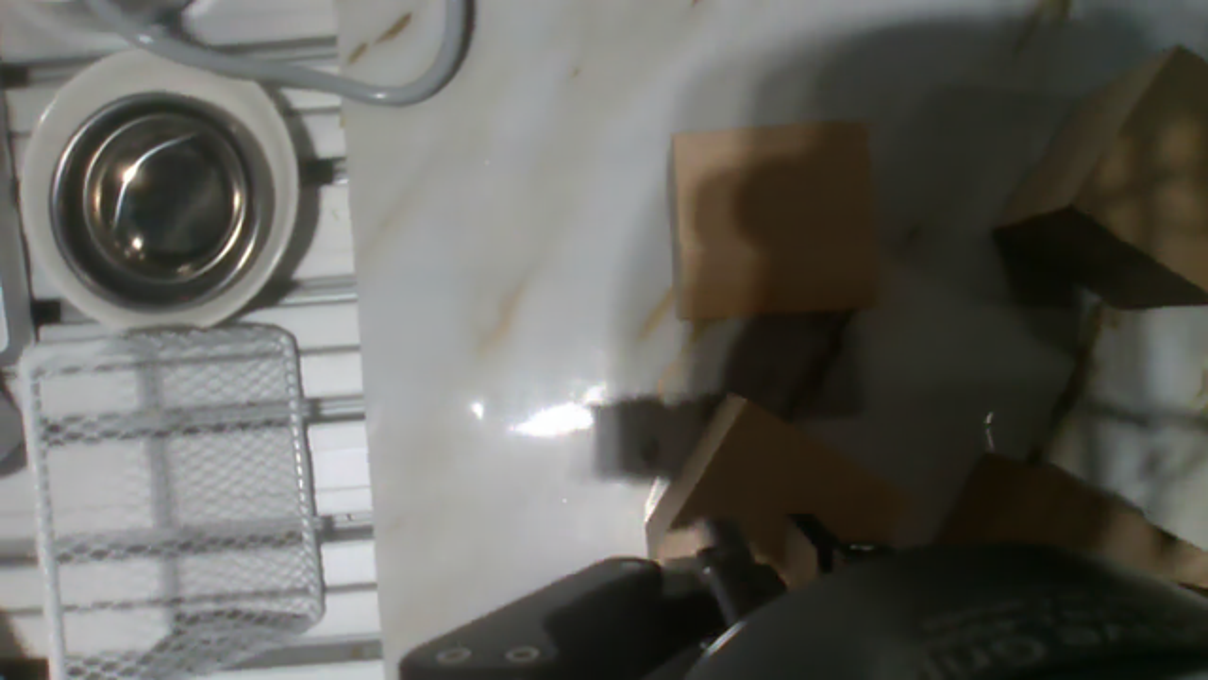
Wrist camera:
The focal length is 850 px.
The direct distance between the block @ x=774, y=182 and the metal bowl @ x=161, y=187 works out to 22.4 centimetres.
Given the block @ x=774, y=182 and the metal bowl @ x=161, y=187, the farther one from the lens is the metal bowl.
The span of the metal bowl @ x=161, y=187 from edge to edge is 7.9 centimetres.
Measured across, the block @ x=774, y=182 comes to 6.1 centimetres.
